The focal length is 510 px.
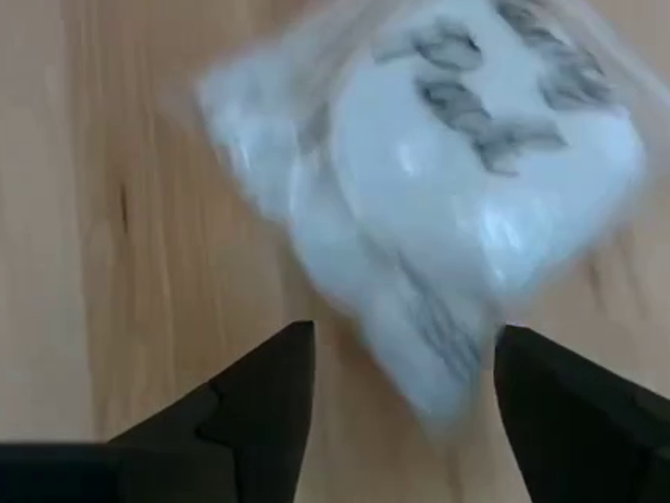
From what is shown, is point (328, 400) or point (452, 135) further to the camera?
point (328, 400)

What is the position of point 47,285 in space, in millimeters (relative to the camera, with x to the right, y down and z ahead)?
(-63, 7, 114)

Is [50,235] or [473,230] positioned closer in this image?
[473,230]

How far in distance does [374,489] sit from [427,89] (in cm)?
8.7

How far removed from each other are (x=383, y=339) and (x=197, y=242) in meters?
0.049

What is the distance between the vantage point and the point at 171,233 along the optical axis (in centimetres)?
11.7

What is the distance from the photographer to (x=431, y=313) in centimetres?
9.4

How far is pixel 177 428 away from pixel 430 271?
5.2 cm

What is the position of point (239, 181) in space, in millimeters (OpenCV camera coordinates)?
(-22, -16, 119)

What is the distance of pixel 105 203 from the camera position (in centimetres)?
11.7

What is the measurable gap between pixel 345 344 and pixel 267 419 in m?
0.046

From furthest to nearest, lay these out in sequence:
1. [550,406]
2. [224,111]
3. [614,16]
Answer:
1. [614,16]
2. [224,111]
3. [550,406]

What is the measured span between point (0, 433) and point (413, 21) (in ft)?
0.398

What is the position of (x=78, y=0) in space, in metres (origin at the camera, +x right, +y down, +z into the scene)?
(-0.060, -0.059, 0.121)

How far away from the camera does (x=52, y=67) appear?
0.391 feet

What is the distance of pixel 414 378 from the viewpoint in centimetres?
9.7

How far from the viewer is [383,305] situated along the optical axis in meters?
0.096

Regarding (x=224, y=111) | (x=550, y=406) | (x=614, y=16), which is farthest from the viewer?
(x=614, y=16)

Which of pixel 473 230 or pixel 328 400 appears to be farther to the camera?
pixel 328 400

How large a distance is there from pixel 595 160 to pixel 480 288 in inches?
1.33

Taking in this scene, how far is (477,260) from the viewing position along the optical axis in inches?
3.61

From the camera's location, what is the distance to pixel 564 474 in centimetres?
7.5

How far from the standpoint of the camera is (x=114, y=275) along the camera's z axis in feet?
0.377
